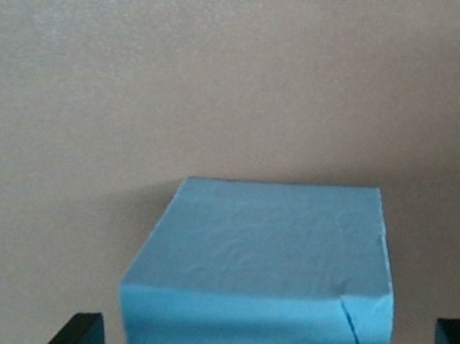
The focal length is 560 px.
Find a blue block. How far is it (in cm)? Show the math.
Location: (258, 302)
Edge pixels: (126, 329), (391, 329)
Size in the image = 391 − 126 = 265 px
Physical size ≈ 5.6 cm
Distance from the camera = focal length × physical size ÷ size in the image = 560 × 5.6 ÷ 265 = 11.8 cm
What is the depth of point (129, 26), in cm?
15.3
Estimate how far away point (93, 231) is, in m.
0.176
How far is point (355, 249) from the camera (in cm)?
13.1
